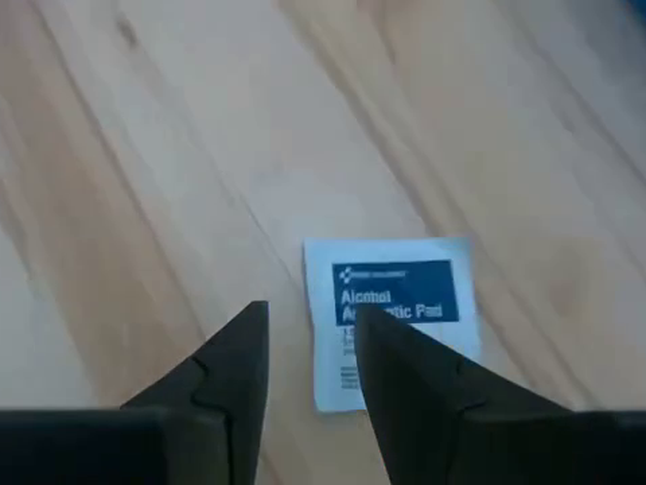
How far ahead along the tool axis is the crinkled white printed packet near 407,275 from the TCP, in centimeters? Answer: 2.7
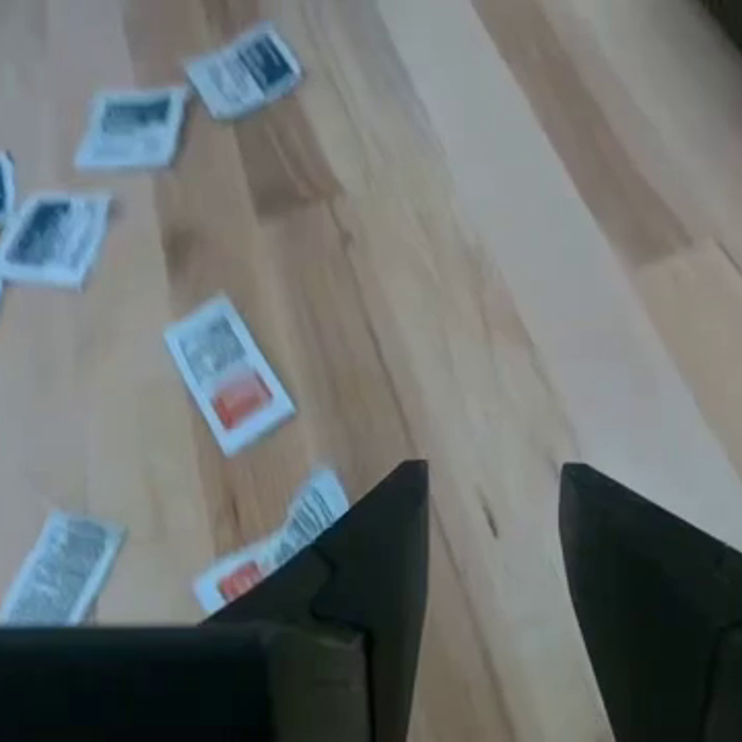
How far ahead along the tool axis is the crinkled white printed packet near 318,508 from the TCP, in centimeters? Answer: 10.1
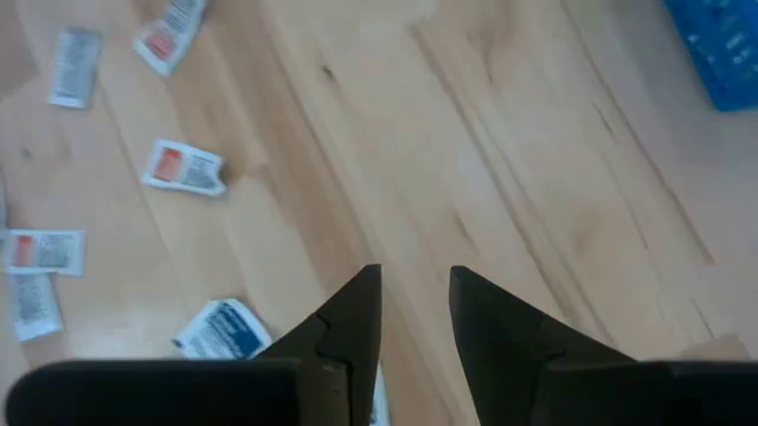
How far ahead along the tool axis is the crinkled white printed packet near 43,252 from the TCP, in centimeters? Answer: 14.1
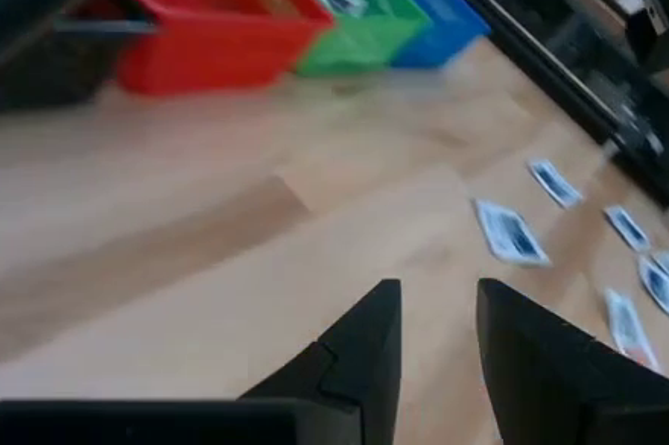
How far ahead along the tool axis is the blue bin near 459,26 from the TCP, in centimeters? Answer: 34.5
